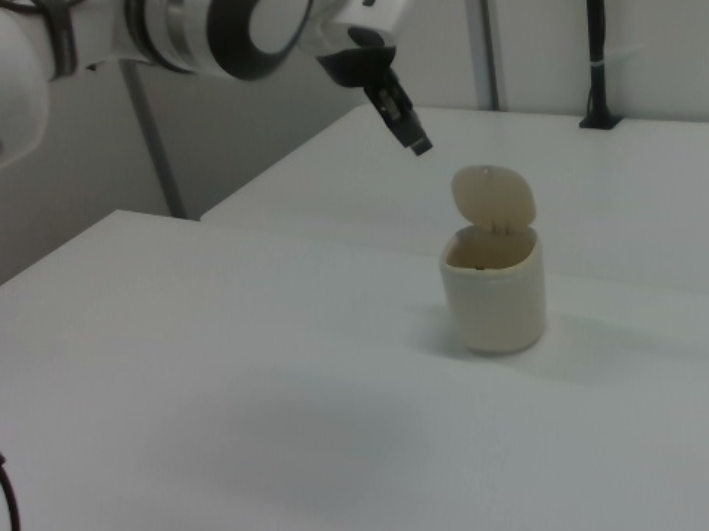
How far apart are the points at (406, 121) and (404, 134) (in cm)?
2.1
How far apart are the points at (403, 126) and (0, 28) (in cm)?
40.8
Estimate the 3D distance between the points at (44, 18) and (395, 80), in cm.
33.3
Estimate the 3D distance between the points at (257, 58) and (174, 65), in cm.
8.8
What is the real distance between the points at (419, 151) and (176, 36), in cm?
31.0
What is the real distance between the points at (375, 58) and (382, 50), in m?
0.01
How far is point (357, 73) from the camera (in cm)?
85.7
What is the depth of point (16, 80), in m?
0.55
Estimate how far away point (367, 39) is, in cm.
79.9
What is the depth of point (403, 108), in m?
0.88
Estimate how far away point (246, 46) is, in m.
0.70
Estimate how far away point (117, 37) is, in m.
0.74
